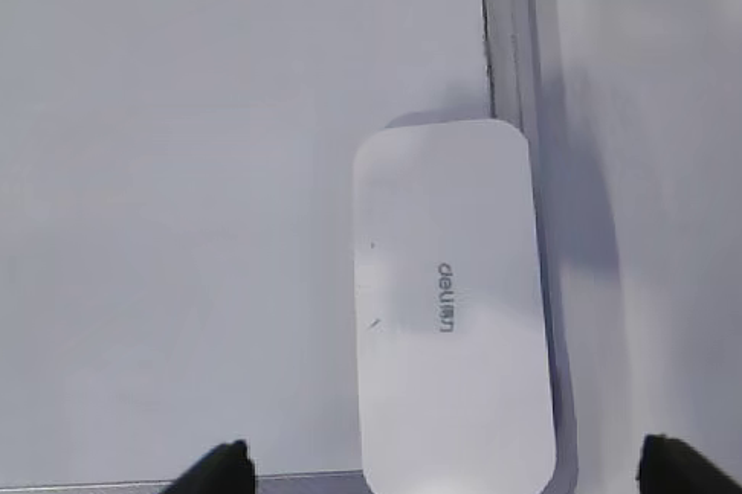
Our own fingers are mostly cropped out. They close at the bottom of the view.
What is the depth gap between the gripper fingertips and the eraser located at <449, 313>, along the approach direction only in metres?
approximately 0.121 metres
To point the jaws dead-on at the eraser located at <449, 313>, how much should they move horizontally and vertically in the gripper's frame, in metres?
right: 0.005 metres, down: 0.021 metres
